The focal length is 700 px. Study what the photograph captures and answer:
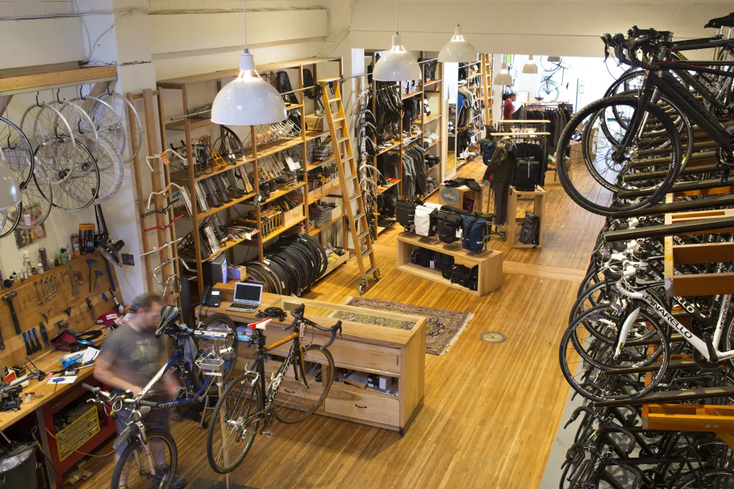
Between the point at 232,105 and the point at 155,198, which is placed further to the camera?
the point at 155,198

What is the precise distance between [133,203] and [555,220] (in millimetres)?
7495

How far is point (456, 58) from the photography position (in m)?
6.55

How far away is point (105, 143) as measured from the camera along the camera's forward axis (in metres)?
5.34

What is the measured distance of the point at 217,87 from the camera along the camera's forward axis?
7.10 meters

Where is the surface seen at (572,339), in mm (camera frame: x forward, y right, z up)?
(4332, 1276, -593)

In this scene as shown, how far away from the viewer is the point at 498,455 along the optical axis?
550 centimetres

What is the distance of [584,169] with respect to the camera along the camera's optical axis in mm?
4203

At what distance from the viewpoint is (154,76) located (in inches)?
237

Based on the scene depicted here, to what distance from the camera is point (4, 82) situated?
4.57m

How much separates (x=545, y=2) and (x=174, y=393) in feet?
19.2

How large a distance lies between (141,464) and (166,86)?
333 cm

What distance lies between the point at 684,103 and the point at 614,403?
1507 mm

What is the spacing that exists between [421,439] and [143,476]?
7.28 ft

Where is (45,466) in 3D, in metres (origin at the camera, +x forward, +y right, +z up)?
(4.94, -2.28, -1.57)

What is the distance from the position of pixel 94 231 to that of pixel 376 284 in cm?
392

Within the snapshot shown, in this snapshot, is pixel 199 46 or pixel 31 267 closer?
pixel 31 267

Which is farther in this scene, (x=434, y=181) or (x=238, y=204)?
(x=434, y=181)

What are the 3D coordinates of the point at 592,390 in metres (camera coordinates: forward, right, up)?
(4.15, 1.34, -0.87)

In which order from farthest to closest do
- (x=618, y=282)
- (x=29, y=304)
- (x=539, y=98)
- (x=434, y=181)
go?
(x=539, y=98), (x=434, y=181), (x=29, y=304), (x=618, y=282)

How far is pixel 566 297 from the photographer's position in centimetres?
847

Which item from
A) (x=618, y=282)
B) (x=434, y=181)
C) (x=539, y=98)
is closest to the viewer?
(x=618, y=282)

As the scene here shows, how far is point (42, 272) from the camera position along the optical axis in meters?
5.46
